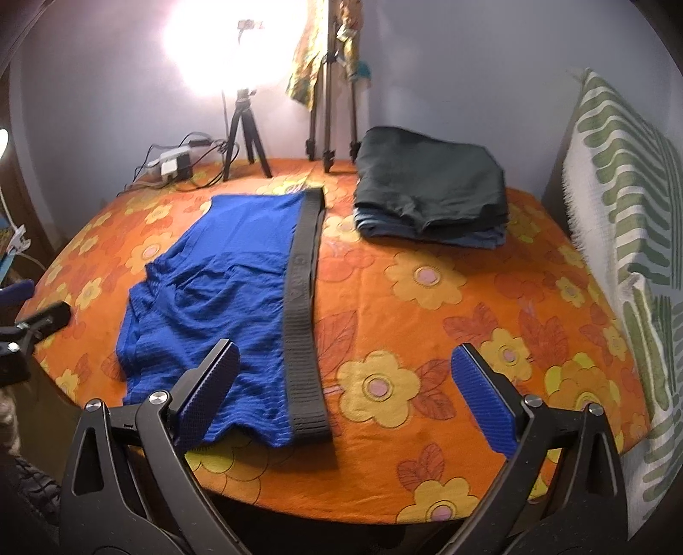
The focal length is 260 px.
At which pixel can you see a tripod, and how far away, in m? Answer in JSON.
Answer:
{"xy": [248, 128], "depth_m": 0.491}

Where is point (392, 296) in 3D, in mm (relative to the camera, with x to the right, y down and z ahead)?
(56, 30, 293)

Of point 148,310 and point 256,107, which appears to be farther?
point 256,107

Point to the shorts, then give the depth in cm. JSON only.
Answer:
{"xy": [212, 291], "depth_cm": 28.2}

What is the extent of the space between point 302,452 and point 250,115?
560 mm

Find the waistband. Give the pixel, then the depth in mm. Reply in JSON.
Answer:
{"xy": [303, 299], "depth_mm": 270}

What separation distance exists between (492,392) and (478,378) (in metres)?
0.01

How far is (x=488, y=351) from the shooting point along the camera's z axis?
237 mm

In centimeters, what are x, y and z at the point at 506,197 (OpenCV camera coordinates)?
(24.3, -10.7, 32.6)

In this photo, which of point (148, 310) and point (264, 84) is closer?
point (148, 310)

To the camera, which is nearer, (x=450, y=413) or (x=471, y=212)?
(x=450, y=413)

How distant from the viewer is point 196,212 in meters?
0.43

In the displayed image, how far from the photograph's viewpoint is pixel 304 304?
265 mm

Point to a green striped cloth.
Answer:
(632, 238)

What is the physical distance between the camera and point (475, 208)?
1.058 feet

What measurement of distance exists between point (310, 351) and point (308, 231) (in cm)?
18.8

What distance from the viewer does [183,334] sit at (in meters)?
0.24

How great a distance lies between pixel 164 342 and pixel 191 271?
0.362ft

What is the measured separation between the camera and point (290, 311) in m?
0.26

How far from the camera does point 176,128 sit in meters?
0.55

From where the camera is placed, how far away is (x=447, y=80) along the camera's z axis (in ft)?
1.42
